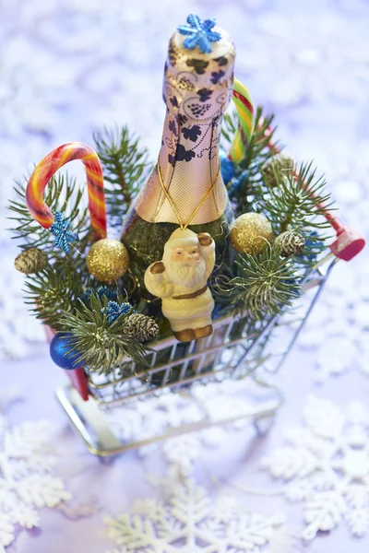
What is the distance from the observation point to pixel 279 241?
576 millimetres

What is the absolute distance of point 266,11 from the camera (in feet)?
4.02

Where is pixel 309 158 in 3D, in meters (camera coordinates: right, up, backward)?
(0.19, 0.18, -1.02)

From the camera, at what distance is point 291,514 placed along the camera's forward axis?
73cm

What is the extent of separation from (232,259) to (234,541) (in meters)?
0.31

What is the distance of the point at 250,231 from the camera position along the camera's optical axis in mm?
580

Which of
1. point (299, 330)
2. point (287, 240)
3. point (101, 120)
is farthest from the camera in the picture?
point (101, 120)

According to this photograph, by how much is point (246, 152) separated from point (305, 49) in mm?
600

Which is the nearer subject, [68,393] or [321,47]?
[68,393]

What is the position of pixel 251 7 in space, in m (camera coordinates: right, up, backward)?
(0.12, 0.49, -1.22)

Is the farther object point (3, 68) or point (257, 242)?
point (3, 68)

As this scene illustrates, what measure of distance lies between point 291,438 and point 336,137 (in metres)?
0.51

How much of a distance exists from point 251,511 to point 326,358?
22 centimetres

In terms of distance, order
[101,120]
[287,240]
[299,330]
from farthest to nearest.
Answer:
1. [101,120]
2. [299,330]
3. [287,240]

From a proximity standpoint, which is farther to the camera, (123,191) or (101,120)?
(101,120)

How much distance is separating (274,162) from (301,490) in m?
0.36

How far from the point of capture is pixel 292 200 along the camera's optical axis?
0.60 m

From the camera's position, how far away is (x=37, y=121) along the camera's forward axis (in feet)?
3.41

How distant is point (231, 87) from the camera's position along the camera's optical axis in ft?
1.65

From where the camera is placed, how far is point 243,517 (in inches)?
28.4

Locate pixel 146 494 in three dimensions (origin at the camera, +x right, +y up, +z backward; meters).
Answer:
(-0.04, -0.24, -0.74)

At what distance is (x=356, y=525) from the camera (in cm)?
72

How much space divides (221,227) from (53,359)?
0.62ft
